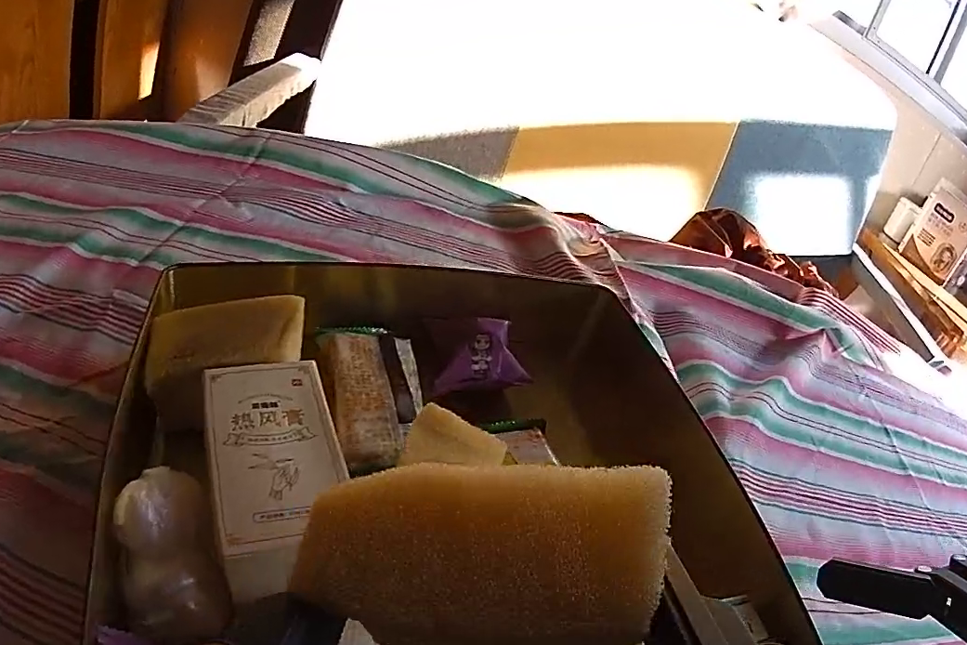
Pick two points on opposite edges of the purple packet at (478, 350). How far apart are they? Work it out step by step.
Real size ≈ 4.1 cm
Opposite edges: (476, 318), (481, 390)
Size in pixels = √((481 − 476)² + (390 − 318)²) = 72 px
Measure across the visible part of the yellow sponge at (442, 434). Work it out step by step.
Real size ≈ 3.5 cm
Opposite edges: (407, 434), (493, 435)
Size in pixels = √((493 − 407)² + (435 − 434)²) = 86 px
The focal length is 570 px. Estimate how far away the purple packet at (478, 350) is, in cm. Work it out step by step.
Distance = focal length × real size / size in pixels = 570 × 4.1 / 72 = 32.5 cm
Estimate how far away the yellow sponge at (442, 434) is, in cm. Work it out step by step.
Distance = focal length × real size / size in pixels = 570 × 3.5 / 86 = 23.2 cm
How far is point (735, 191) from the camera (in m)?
0.965
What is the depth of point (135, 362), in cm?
21.8
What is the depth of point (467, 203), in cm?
51.3
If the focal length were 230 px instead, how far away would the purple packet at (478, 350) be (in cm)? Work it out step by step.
Distance = focal length × real size / size in pixels = 230 × 4.1 / 72 = 13.1 cm
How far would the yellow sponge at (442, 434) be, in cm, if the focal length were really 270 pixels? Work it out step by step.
Distance = focal length × real size / size in pixels = 270 × 3.5 / 86 = 11.0 cm
